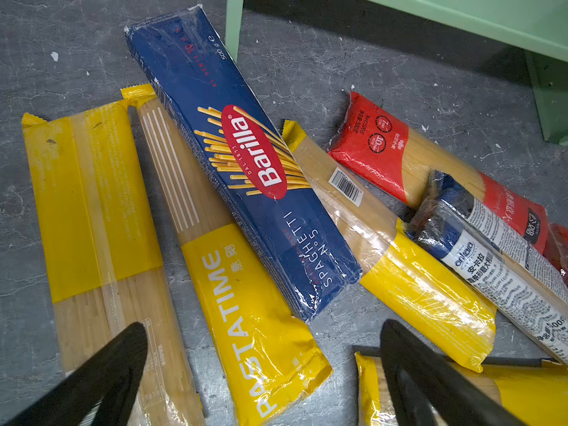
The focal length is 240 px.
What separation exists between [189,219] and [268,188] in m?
0.07

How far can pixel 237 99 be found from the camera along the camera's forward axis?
193 millimetres

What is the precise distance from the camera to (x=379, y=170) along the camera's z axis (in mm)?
272

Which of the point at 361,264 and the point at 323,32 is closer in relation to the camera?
the point at 361,264

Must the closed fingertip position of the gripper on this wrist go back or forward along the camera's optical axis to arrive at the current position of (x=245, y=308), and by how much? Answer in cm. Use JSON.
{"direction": "forward", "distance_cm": 10.2}

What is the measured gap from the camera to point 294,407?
0.23 m

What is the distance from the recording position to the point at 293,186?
0.20 meters

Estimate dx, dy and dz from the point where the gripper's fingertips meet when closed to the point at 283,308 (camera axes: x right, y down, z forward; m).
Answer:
(0.007, 0.033, 0.124)

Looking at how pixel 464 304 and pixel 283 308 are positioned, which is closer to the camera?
pixel 283 308

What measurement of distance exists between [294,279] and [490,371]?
241 mm

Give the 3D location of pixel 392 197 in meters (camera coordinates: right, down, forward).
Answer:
(0.129, -0.018, 0.299)

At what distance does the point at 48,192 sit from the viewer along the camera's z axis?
17.3 centimetres

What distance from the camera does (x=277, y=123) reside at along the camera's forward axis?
0.27 m

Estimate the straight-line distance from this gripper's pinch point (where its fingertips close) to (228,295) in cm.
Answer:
10.9

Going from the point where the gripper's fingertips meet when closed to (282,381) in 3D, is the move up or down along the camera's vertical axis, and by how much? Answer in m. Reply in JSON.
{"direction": "down", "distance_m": 0.081}

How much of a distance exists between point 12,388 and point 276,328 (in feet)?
0.67

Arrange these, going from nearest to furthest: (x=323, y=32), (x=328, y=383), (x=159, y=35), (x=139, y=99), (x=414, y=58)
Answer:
(x=159, y=35), (x=139, y=99), (x=328, y=383), (x=323, y=32), (x=414, y=58)

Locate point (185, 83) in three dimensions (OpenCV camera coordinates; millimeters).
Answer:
(-80, -97, 181)

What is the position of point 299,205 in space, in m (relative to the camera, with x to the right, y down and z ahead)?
(0.012, -0.007, 0.204)

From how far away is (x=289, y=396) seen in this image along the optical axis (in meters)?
0.20

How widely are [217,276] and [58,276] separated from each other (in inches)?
4.61

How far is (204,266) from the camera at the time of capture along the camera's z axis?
7.80 inches

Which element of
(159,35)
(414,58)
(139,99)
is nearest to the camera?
(159,35)

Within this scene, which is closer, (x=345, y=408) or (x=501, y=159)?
(x=345, y=408)

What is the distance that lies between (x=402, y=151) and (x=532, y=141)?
0.27m

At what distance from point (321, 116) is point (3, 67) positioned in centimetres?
32.6

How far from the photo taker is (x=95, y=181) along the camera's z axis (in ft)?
0.60
